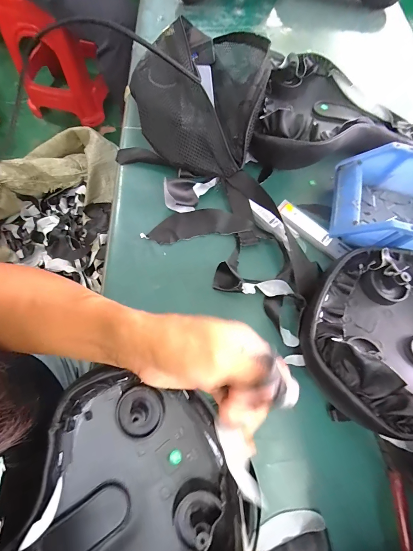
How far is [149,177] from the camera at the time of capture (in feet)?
1.246

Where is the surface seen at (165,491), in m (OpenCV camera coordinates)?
(-0.036, 0.176, 0.245)

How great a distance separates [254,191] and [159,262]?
156 mm

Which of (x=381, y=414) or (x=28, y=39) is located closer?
(x=381, y=414)

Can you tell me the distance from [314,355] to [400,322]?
107 millimetres

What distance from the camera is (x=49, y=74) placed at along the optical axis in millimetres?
1371

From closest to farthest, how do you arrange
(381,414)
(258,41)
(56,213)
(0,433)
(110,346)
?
1. (0,433)
2. (110,346)
3. (381,414)
4. (258,41)
5. (56,213)

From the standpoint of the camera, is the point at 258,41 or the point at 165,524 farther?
the point at 258,41

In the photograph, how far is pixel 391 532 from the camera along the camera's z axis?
11.52 inches

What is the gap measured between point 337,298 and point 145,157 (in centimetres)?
30.1

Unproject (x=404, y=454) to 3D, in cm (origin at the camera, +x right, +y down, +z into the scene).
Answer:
(18.8, 17.0, 30.6)

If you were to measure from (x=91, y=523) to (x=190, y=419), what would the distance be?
10.6 cm

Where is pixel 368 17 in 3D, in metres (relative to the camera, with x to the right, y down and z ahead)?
(0.336, -0.541, 0.560)

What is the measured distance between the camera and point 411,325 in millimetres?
314

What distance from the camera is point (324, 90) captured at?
0.402 meters

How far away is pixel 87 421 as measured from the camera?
240 mm

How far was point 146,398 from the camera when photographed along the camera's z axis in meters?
0.250

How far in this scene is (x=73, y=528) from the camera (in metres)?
0.230

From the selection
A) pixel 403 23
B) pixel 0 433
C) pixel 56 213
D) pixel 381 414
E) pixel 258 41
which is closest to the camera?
pixel 0 433

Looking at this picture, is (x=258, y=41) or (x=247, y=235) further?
(x=258, y=41)

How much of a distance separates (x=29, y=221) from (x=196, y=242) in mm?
663

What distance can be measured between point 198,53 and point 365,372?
1.498 ft

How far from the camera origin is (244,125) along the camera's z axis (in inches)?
13.17
